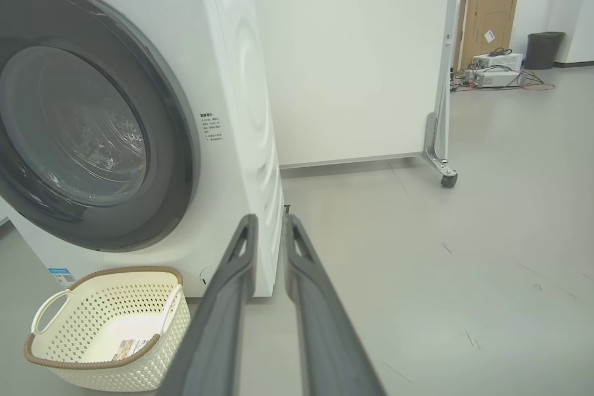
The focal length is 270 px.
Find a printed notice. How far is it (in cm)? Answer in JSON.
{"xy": [209, 120], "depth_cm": 43.3}
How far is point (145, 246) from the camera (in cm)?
55.7
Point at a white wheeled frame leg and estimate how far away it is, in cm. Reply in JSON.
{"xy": [429, 155], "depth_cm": 103.6}
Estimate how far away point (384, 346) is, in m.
0.54
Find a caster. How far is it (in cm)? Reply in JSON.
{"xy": [449, 180], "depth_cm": 93.5}
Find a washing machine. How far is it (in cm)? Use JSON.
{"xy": [104, 99], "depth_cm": 47.3}
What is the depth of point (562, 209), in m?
0.77
